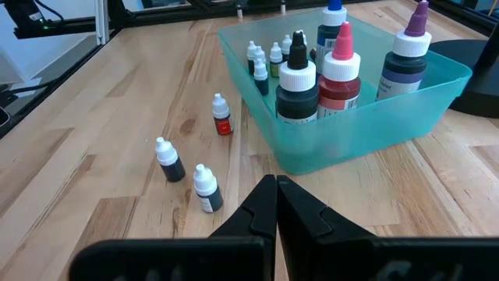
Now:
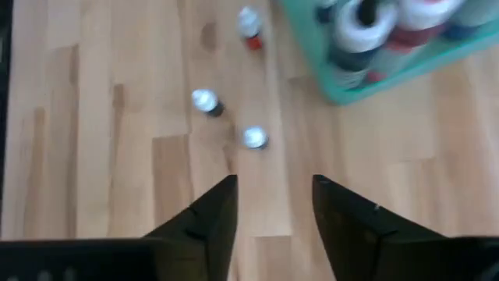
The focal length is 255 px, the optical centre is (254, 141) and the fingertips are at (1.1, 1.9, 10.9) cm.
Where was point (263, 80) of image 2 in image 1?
[227, 155]
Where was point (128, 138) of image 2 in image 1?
[75, 197]
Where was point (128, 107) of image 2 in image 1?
[91, 171]
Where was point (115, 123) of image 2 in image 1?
[70, 184]
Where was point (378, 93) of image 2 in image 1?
[332, 166]
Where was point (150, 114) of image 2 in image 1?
[109, 178]
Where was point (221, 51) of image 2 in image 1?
[195, 135]
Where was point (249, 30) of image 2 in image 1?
[218, 110]
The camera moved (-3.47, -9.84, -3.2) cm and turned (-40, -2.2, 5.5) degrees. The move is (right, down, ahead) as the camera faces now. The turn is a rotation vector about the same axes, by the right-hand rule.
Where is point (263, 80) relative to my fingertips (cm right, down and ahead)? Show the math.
In image 1: (227, 155)
Lens distortion: small
Corrected for the turn = (227, 155) rotated by (40, 2.2, -5.5) degrees = (223, -46)
Shift in y = -46 - 80 = -126 px
Pixels from centre = -46 - 141 = -187 px
Depth = (focal length * move down - pixels from centre * move ahead) / shift = (255 * (-9.84) - (-187) * (-3.2)) / (-126) = (-2509.2 - 598.4) / (-126) = -3107.6 / (-126) = 24.7 cm
Right of the camera = (x - centre x) * depth / focal length = (263 - 254) * 24.7 / 255 = 0.9 cm
Down from the camera = (y - centre y) * depth / focal length = (80 - 141) * 24.7 / 255 = -5.9 cm
Offset = (right, down, depth) - fingertips = (0.9, -5.9, 24.7) - (1.1, 1.9, 10.9) = (-0.2, -7.8, 13.8) cm
Between the fingers? no
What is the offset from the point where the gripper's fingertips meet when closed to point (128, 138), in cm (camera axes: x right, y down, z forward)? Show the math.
In image 1: (75, 197)
Lens distortion: small
Corrected for the turn = (75, 197) rotated by (40, 2.2, -5.5) degrees = (74, 28)
Shift in y = 28 - 138 = -110 px
Pixels from centre = 28 - 141 = -113 px
Depth = (focal length * move down - pixels from centre * move ahead) / shift = (255 * (-9.84) - (-113) * (-3.2)) / (-110) = (-2509.2 - 361.6) / (-110) = -2870.8 / (-110) = 26.1 cm
Right of the camera = (x - centre x) * depth / focal length = (128 - 254) * 26.1 / 255 = -12.9 cm
Down from the camera = (y - centre y) * depth / focal length = (138 - 141) * 26.1 / 255 = -0.3 cm
Offset = (right, down, depth) - fingertips = (-12.9, -0.3, 26.1) - (1.1, 1.9, 10.9) = (-14.0, -2.2, 15.2) cm
Between the fingers? no
